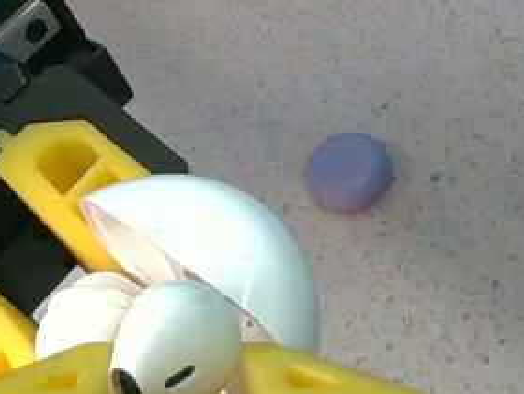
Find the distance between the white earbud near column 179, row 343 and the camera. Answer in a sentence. Its depth is about 7.9cm.
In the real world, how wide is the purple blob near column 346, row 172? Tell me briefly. Close to 4.9cm.
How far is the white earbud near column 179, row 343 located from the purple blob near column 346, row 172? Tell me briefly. Around 35.2cm, point to point.
